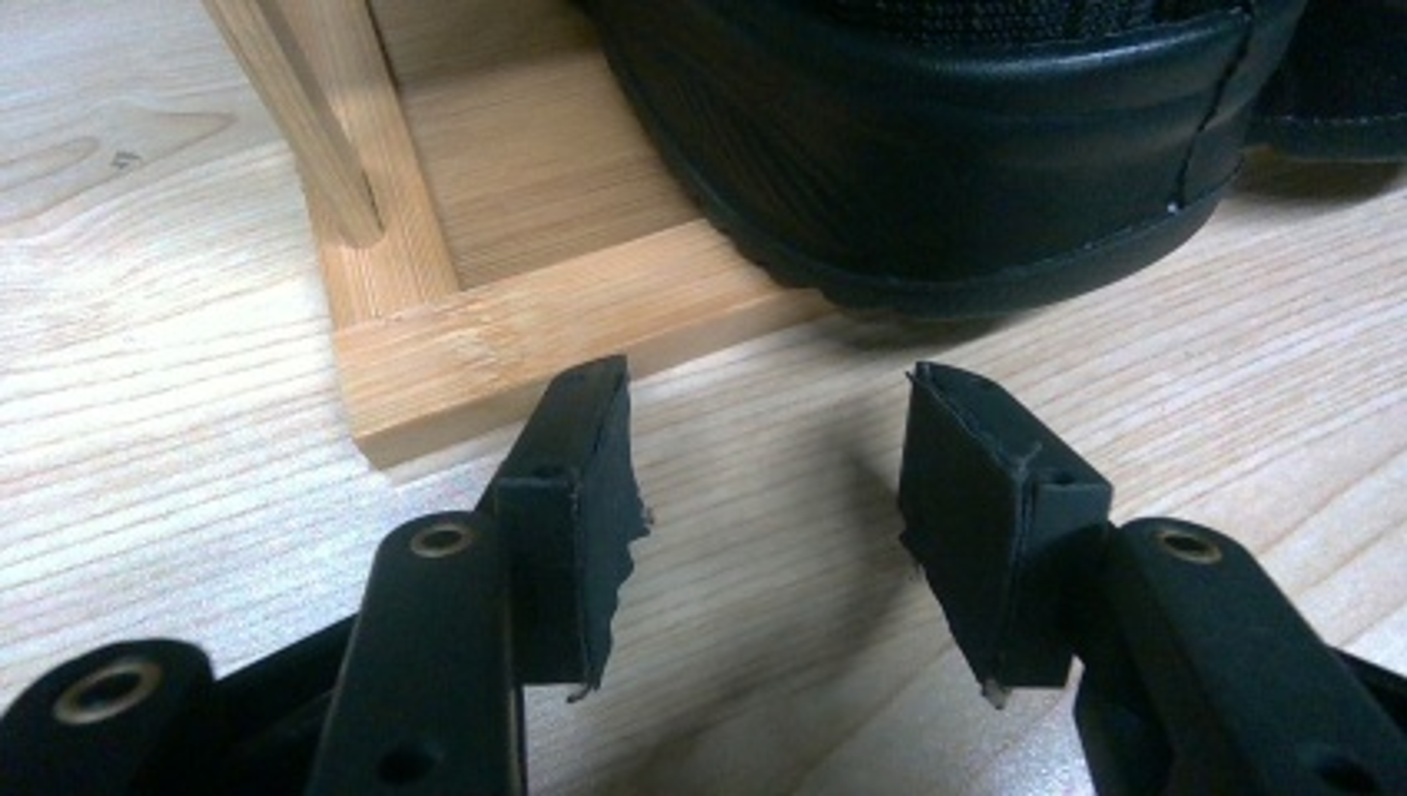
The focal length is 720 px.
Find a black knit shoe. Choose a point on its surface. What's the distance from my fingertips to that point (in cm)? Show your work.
Where the fingertips would meet: pixel (764, 446), depth ~ 11.4 cm
Black knit shoe: pixel (954, 157), depth ~ 8.2 cm
Ahead = object depth - fingertip depth = 8.2 - 11.4 = -3.2 cm
Right of the fingertips ~ 1.9 cm
Down from the fingertips ~ -3.5 cm
Total distance = sqrt(ahead**2 + right**2 + down**2) = sqrt((-3.2)**2 + 1.9**2 + (-3.5)**2) = 5.1 cm
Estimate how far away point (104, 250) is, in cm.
13.1
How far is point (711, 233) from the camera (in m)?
0.12
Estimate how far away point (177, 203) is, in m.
0.14
